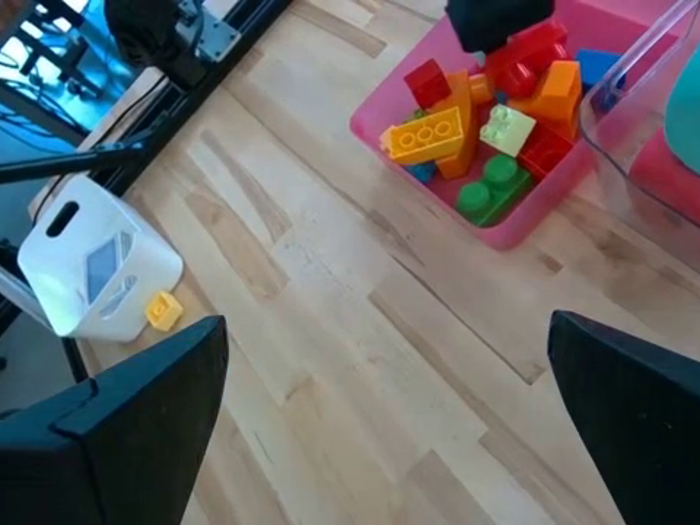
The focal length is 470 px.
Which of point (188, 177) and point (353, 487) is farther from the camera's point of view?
point (188, 177)

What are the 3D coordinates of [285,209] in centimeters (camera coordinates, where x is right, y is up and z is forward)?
(-7.2, 5.9, 53.1)

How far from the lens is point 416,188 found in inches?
18.04

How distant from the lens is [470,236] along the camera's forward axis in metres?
0.418

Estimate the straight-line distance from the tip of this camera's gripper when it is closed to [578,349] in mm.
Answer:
38

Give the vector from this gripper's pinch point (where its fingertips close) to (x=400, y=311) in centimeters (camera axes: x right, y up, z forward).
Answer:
(3.3, -2.5, 31.5)

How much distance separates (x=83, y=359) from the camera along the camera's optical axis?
1.963 ft

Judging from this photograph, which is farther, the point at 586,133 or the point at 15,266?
the point at 15,266

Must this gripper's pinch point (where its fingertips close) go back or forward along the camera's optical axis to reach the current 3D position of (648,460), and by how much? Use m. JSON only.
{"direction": "back", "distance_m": 0.028}

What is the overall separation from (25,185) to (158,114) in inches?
9.05

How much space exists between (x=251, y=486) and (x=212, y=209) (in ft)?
1.055

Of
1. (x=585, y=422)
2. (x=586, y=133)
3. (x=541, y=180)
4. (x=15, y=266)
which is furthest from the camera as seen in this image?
(x=15, y=266)

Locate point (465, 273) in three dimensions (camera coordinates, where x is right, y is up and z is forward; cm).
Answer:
(10.0, -0.9, 40.8)

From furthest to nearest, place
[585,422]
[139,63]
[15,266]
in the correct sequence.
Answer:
[15,266]
[139,63]
[585,422]

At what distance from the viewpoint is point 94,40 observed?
2.702 meters

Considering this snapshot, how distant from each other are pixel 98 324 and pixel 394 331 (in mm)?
323

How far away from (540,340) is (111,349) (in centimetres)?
49.2

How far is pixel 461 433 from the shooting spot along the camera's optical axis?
0.364 meters

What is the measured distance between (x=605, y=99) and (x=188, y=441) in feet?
1.135

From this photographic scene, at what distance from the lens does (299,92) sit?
0.588m

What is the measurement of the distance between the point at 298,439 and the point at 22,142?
1668 millimetres

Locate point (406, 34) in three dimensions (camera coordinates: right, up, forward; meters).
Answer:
(0.064, 0.260, 0.538)

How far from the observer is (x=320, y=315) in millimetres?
461

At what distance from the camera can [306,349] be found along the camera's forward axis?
1.494 ft

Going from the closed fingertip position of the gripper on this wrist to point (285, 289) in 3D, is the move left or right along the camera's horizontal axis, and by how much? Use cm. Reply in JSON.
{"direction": "left", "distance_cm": 7.8}

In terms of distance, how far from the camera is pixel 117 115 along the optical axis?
2.491ft
